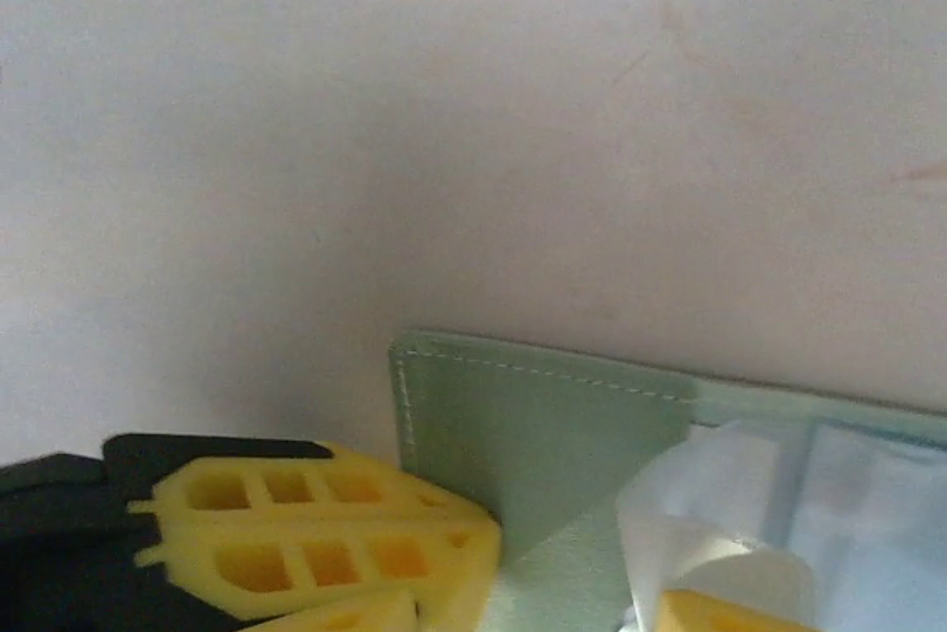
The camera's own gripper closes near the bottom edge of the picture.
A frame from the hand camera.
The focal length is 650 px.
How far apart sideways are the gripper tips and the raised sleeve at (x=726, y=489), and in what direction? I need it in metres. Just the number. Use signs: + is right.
0.033
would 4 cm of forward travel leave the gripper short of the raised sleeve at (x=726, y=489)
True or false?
False.
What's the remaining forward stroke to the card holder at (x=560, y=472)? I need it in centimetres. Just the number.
3.6
